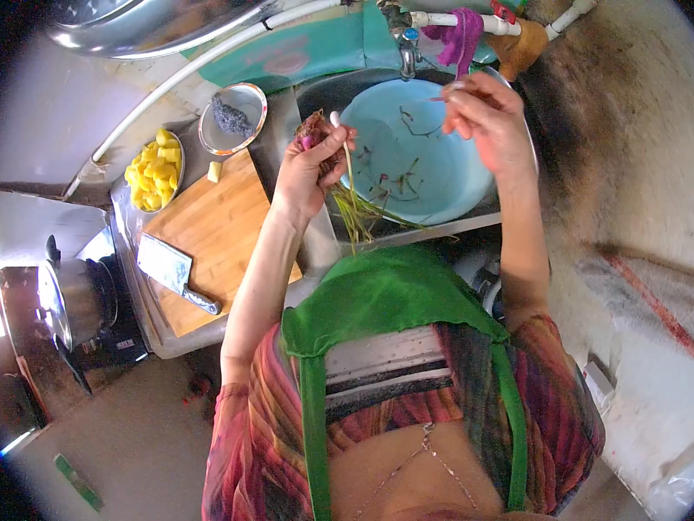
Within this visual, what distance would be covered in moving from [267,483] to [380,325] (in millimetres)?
166

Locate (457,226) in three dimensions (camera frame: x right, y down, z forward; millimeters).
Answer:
(191, -59, 429)

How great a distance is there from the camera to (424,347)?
197mm

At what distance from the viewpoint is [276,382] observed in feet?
0.662

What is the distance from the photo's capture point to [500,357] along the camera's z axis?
0.185 meters

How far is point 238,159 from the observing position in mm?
467

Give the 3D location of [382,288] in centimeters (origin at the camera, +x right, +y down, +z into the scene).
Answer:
(3.9, 3.1, 28.9)

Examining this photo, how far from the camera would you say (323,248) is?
19.44 inches

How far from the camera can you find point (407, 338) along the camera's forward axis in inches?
8.10

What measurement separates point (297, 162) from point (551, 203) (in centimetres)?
64.5

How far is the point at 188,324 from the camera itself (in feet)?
1.799

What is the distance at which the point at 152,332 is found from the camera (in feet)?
1.876

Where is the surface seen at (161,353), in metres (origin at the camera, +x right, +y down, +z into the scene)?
(-0.542, 0.262, 0.599)

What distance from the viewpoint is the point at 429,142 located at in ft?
1.916
